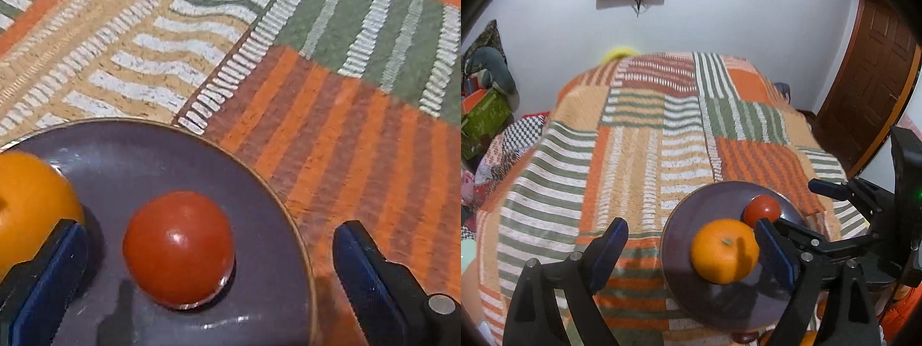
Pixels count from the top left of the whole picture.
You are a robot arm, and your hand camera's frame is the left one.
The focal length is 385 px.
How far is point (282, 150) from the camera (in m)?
0.212
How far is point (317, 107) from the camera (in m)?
0.238
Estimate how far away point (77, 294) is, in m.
0.157
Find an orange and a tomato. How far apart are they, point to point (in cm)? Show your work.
Orange: pixel (5, 216), depth ≈ 13.0 cm
Tomato: pixel (179, 247), depth ≈ 13.8 cm
Difference in the image plane ≈ 6.8 cm
Depth difference = 13.8 - 13.0 = 0.8 cm
Total distance = √(difference in the image plane² + depth difference²) = √(6.8² + 0.8²) = 6.8 cm
